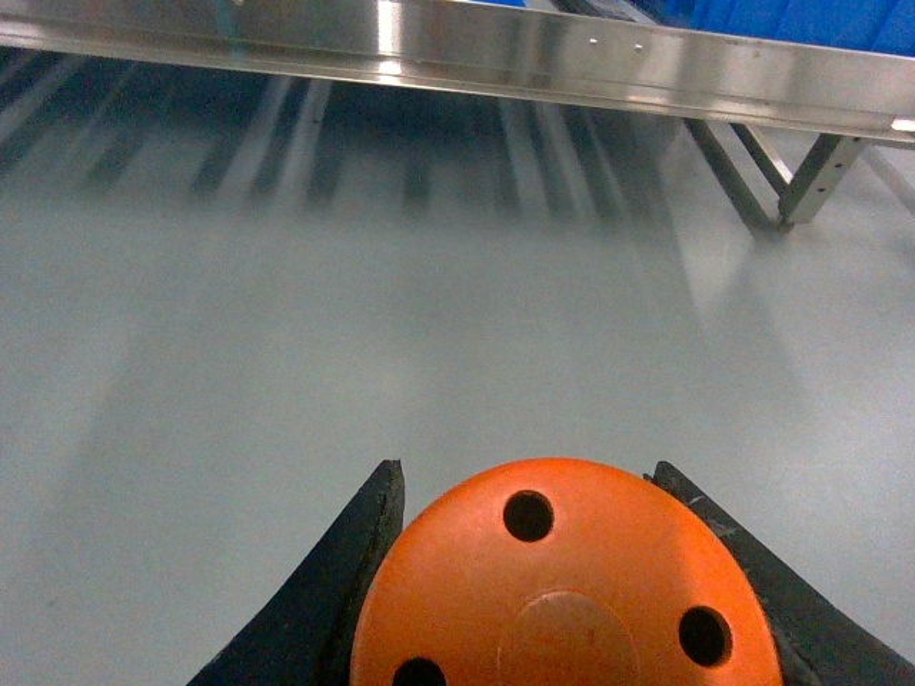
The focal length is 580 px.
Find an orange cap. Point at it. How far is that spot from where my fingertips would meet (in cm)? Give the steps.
Where the fingertips would meet: at (517, 484), depth ≈ 10.1 cm
Orange cap: at (558, 570), depth ≈ 6.3 cm
Forward = object depth - fingertip depth = 6.3 - 10.1 = -3.8 cm
Right of the fingertips ≈ 0.1 cm
Down from the fingertips ≈ 0.1 cm
Total distance = √(forward² + right² + down²) = √((-3.8)² + 0.1² + 0.1²) = 3.8 cm
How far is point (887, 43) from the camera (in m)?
0.751
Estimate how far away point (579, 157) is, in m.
1.215
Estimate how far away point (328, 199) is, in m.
1.008
